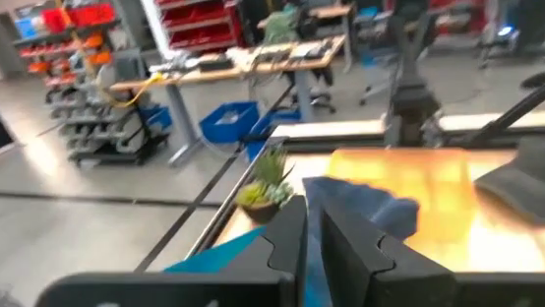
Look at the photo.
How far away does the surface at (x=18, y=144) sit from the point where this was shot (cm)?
437.4 cm
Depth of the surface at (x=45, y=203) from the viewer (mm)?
2874 mm
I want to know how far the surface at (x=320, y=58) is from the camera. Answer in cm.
203.0 cm
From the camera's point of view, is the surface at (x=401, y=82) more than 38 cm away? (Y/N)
Y
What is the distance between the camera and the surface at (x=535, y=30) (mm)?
3188 mm
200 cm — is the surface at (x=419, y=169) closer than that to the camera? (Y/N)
Y
